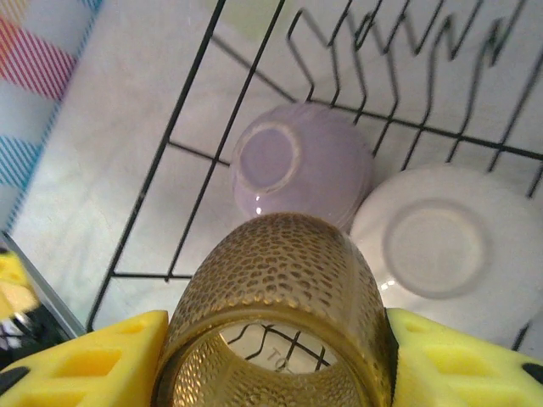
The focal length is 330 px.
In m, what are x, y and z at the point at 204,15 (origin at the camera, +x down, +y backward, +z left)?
(-0.239, -0.418, 0.079)

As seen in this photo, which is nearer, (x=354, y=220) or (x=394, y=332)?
(x=394, y=332)

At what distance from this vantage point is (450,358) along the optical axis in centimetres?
6.9

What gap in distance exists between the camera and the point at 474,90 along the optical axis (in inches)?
9.88

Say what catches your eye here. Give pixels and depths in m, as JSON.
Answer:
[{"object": "amber cup", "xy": [280, 280], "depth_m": 0.071}]

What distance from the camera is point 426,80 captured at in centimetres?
27.0

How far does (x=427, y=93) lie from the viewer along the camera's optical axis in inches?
10.54

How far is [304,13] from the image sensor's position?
34.2cm

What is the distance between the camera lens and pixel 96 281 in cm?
43.9

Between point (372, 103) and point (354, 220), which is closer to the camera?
point (354, 220)

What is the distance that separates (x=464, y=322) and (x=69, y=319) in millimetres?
476

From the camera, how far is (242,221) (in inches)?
13.30

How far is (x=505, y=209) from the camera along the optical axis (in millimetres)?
162

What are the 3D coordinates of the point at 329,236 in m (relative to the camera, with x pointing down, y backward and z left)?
(0.009, -0.094, -0.017)

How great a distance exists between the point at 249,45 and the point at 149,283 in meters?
0.296

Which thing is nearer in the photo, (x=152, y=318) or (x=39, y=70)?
(x=152, y=318)

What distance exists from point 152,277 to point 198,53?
0.860 feet
